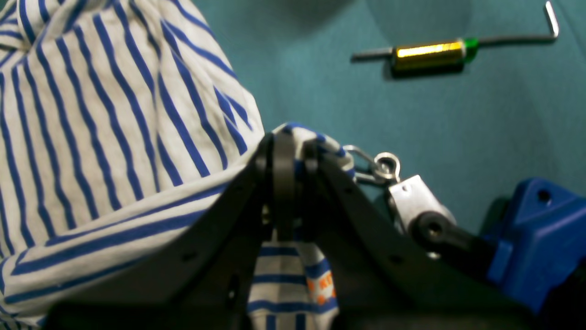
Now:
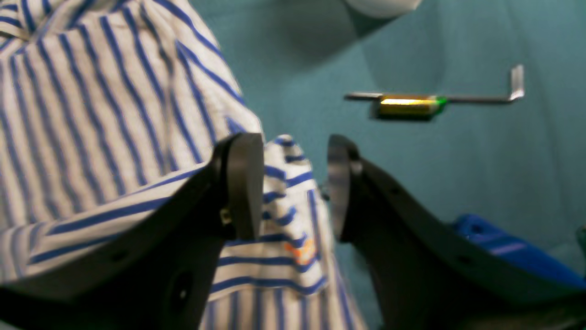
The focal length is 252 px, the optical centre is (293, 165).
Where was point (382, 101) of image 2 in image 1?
[397, 54]
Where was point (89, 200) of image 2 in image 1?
[80, 205]
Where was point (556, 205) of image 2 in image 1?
out of view
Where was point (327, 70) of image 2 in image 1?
[328, 32]
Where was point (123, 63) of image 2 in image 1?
[115, 57]
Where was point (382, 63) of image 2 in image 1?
[392, 15]
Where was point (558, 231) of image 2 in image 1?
out of view
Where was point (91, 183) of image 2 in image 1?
[84, 183]
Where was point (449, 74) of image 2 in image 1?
[478, 14]
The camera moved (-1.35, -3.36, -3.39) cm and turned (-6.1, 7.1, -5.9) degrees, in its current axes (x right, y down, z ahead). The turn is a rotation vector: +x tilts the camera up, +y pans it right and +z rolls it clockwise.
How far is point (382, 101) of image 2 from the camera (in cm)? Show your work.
In image 1: (397, 54)
Lens distortion: small
Without the rotation = (397, 54) rotated by (6.1, -7.1, 5.9) degrees = (378, 36)
Shift in y = 36 - 101 = -65 px
Pixels from centre = 36 - 165 = -129 px
Depth = (focal length * move down - pixels from centre * move ahead) / shift = (252 * (-3.36) - (-129) * (-3.39)) / (-65) = (-846.72 - 437.31) / (-65) = -1284.03 / (-65) = 19.8 cm
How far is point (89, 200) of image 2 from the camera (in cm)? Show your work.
In image 1: (80, 205)
Lens distortion: small
Without the rotation = (80, 205) rotated by (6.1, -7.1, 5.9) degrees = (20, 155)
Shift in x = 20 - 89 = -69 px
Pixels from centre = 20 - 293 = -273 px
Depth = (focal length * move right - pixels from centre * move ahead) / shift = (252 * (-1.35) - (-273) * (-3.39)) / (-69) = (-340.2 - 925.47) / (-69) = -1265.67 / (-69) = 18.3 cm
